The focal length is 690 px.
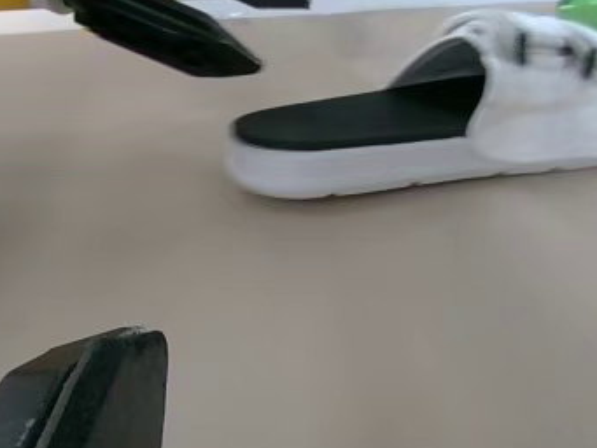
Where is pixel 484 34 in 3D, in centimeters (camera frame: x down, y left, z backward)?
(-9.0, -8.8, -33.0)

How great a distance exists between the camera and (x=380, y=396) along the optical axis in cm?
20.4

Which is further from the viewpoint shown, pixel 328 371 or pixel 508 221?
pixel 508 221

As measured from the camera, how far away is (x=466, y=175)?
1.096 feet

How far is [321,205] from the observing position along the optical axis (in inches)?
12.38

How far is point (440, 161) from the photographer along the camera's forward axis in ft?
1.080

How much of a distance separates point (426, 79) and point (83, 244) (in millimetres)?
199

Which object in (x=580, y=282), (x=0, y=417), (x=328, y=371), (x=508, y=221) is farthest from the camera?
(x=508, y=221)

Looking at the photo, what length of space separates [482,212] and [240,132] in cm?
11.9

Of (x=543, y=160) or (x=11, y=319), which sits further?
(x=543, y=160)

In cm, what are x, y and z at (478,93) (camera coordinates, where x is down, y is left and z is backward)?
(-6.8, -9.5, -36.3)

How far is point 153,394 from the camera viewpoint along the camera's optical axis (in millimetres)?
87

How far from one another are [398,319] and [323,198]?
0.096 meters

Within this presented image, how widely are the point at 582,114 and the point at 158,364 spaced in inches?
12.16

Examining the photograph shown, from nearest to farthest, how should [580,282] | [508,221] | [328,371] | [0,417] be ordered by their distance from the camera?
[0,417] < [328,371] < [580,282] < [508,221]

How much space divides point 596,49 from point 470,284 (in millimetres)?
159

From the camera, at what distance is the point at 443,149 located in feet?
1.077

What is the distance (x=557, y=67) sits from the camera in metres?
0.333

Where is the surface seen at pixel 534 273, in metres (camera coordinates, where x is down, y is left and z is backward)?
(0.020, -0.093, -0.264)

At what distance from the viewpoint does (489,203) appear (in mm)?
313

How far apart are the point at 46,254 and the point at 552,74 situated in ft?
0.808

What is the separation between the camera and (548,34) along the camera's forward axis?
33.2 cm

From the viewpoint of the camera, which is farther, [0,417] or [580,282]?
[580,282]
